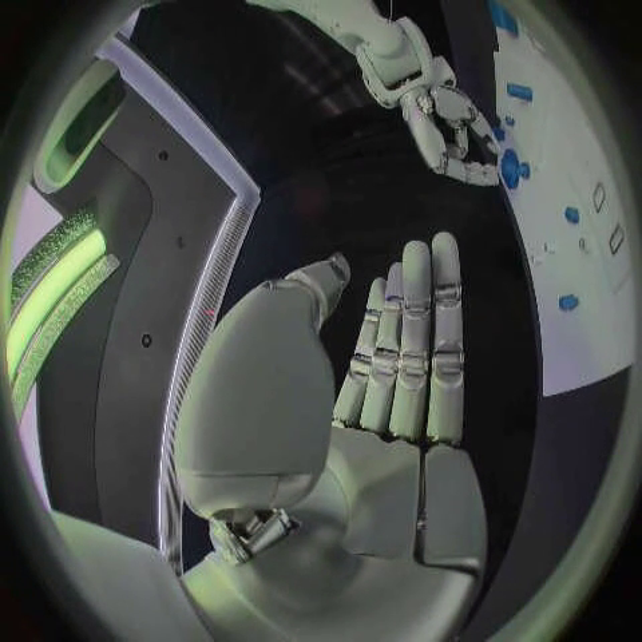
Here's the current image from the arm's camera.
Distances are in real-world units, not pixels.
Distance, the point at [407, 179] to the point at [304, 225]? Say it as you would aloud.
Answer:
Five hundred eighty-six millimetres
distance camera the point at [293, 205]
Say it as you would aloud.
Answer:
One thousand one hundred eighteen millimetres
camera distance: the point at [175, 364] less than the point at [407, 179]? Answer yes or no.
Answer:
No
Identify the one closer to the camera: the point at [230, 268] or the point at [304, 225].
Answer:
The point at [304, 225]
